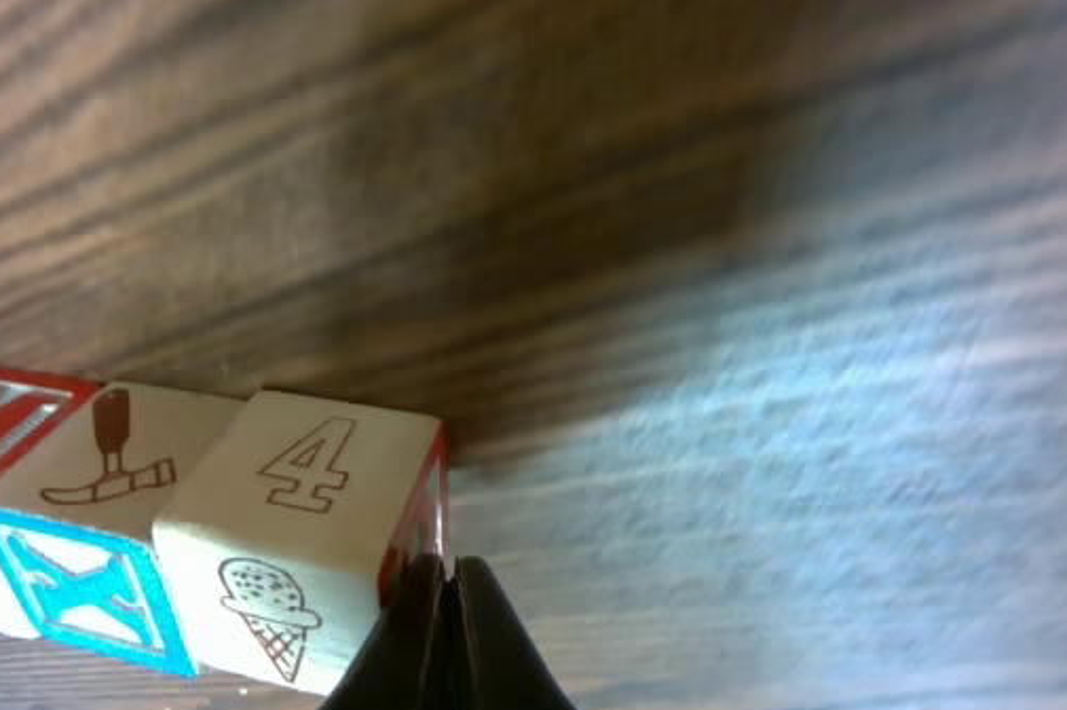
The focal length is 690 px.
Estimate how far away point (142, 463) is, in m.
0.100
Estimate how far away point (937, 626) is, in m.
0.098
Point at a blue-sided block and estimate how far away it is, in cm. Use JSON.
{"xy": [81, 573], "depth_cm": 9.6}
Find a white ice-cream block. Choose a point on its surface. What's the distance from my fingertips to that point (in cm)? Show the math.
Where the fingertips would meet: pixel (442, 593), depth ≈ 9.5 cm
White ice-cream block: pixel (292, 525), depth ≈ 8.5 cm
Ahead = object depth - fingertip depth = 8.5 - 9.5 = -1.0 cm
Right of the fingertips ≈ -1.9 cm
Down from the fingertips ≈ -1.2 cm
Straight-line distance = sqrt(ahead^2 + right^2 + down^2) = sqrt((-1.0)^2 + (-1.9)^2 + (-1.2)^2) = 2.5 cm
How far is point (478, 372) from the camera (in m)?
0.096
